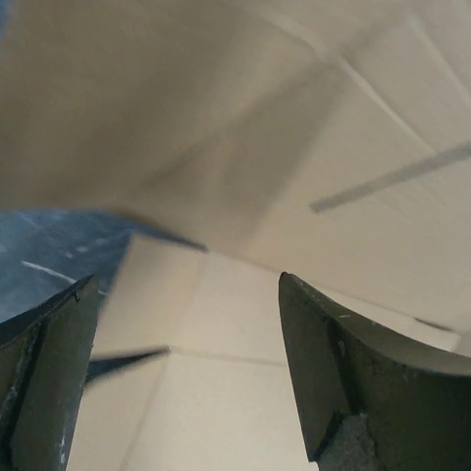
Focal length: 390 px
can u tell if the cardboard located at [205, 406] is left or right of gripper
Right

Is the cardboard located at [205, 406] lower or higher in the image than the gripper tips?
Lower

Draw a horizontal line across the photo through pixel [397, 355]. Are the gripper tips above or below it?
Above

